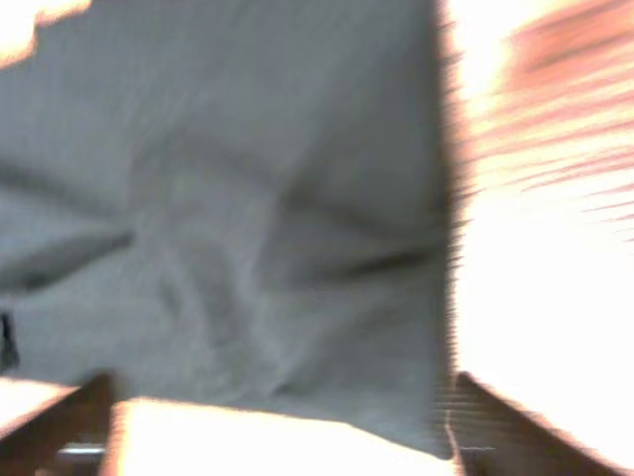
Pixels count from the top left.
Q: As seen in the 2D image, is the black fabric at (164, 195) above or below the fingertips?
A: above
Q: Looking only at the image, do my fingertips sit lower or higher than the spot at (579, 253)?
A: lower
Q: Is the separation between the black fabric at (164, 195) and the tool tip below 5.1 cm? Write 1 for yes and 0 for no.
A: 0
